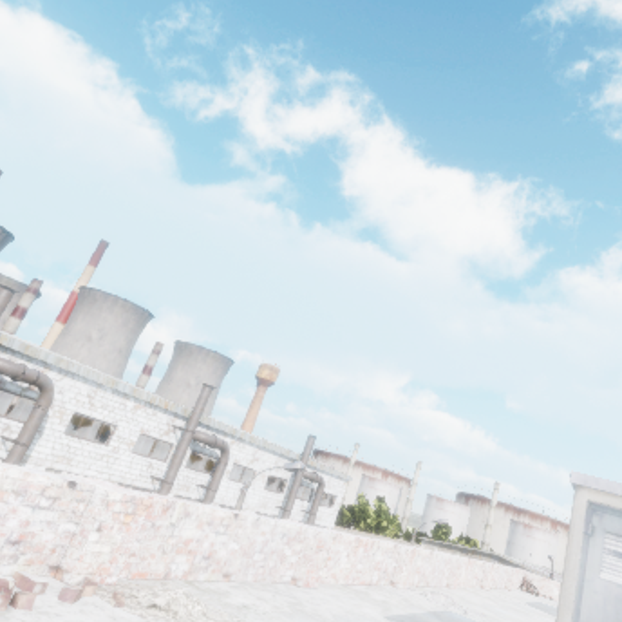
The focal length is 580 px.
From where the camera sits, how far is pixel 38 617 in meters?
4.80

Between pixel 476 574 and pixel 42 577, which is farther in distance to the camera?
pixel 476 574

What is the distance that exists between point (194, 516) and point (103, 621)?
2.29 m

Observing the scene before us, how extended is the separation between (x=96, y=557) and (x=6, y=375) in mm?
21715

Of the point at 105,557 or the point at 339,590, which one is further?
the point at 339,590

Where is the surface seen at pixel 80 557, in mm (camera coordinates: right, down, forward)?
(-2012, 2177, 5897)

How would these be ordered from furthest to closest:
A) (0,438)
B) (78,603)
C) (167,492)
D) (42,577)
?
(167,492) → (0,438) → (42,577) → (78,603)

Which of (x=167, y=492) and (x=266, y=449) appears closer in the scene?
(x=167, y=492)

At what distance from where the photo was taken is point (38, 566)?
19.0 feet

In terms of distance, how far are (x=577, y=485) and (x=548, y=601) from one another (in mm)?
23008

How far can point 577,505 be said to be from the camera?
6113 millimetres

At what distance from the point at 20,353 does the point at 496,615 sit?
21.6 meters

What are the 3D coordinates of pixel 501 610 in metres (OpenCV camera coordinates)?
(5.07, 7.63, 15.51)

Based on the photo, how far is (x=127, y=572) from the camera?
6699mm

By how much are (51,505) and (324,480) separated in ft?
155

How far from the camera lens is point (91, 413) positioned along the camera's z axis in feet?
99.9

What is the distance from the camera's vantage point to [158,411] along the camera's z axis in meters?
34.0

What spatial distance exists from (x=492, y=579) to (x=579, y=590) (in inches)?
709

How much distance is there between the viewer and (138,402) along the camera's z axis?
3275cm

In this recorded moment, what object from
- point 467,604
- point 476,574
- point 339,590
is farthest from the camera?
point 476,574

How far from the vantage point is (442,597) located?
13049 millimetres

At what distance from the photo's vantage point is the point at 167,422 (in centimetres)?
3476

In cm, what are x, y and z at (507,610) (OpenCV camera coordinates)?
(537, 785, 1596)
